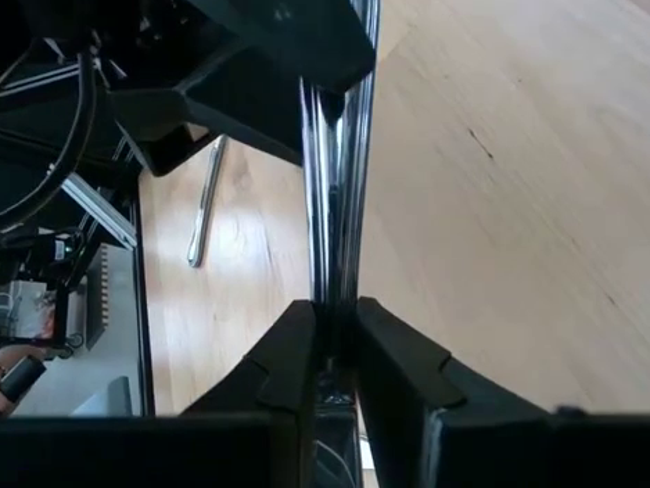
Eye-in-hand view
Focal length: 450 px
From this vantage point, how far off is the spot at pixel (349, 241) in cm?

10.6

In this picture, how far from the camera is the spot at pixel (392, 157) in cm?

25.8

Given 9 cm, is the spot at pixel (560, 192) nearer the camera than that? (yes/no)

no

Is the spot at pixel (525, 326) at less than 40 cm from the camera? (yes/no)

yes

how far away is the spot at pixel (557, 154) from the spot at pixel (560, 192)
Measure in cm.

1.6

